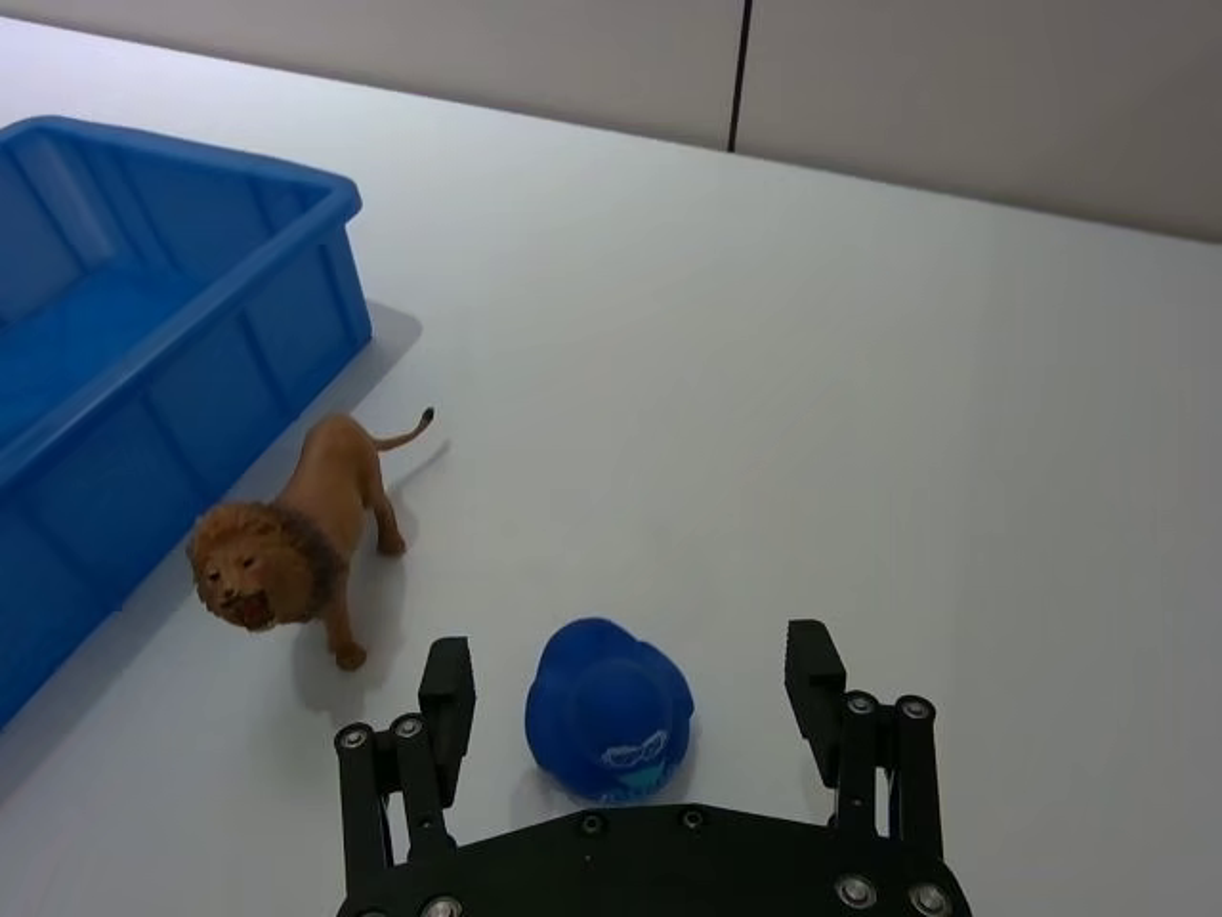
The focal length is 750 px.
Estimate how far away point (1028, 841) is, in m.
0.203
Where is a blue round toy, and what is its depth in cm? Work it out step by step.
Position in the image: (608, 715)
Edge pixels: (537, 673), (682, 762)
Size in the image = sqrt((682 - 537)^2 + (762 - 673)^2) = 170 px
True size ≈ 4.6 cm
Distance from the camera = focal length * true size / size in the image = 750 * 4.6 / 170 = 20.3 cm
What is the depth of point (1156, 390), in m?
0.315
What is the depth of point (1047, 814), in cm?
20.8
